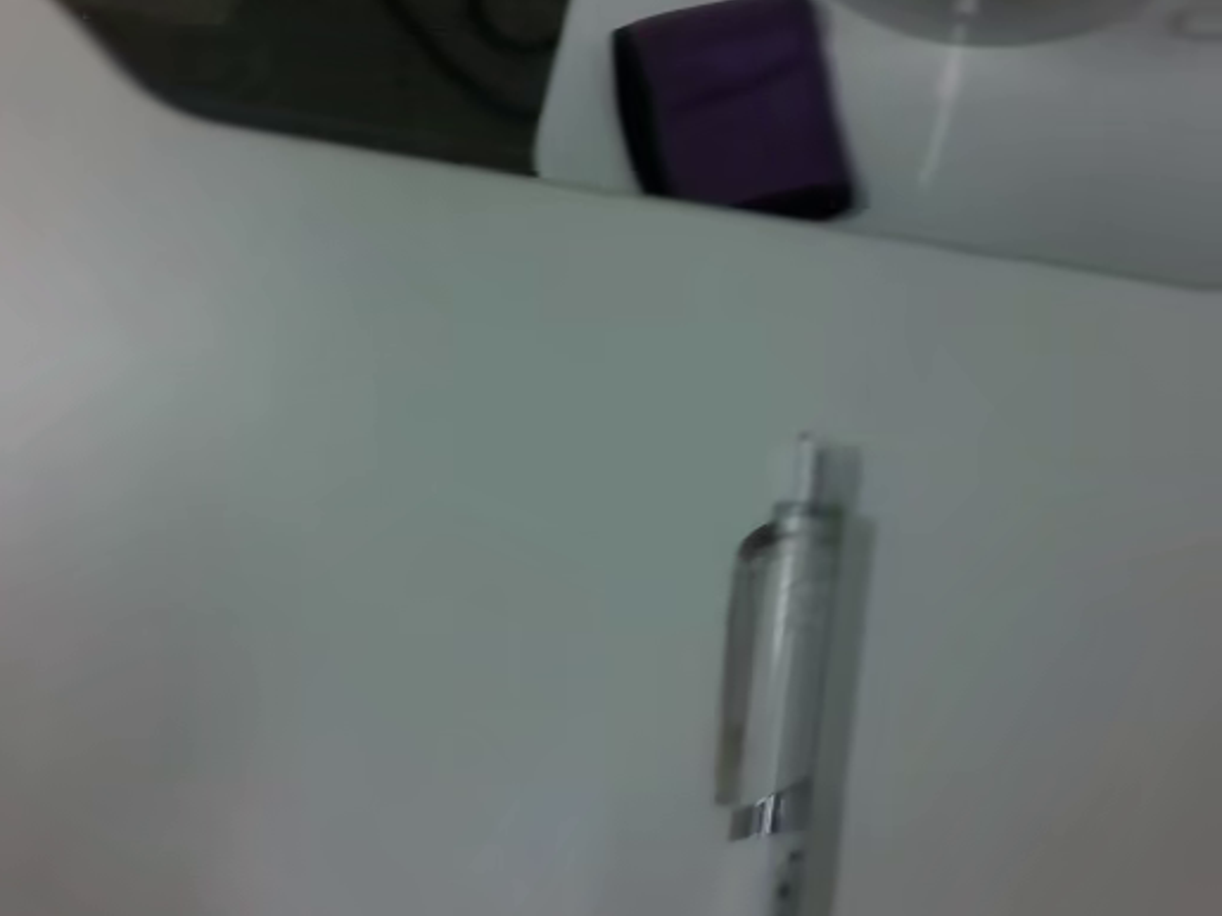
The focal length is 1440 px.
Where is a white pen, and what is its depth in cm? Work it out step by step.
Location: (786, 561)
Endpoints: (722, 714), (817, 724)
Apparent size = √((817 - 722)² + (724 - 714)²) = 96 px
Real size ≈ 1.5 cm
Depth = focal length × real size / apparent size = 1440 × 1.5 / 96 = 22.5 cm
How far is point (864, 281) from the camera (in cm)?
24.3
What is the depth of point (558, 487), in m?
0.252
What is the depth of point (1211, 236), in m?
0.730
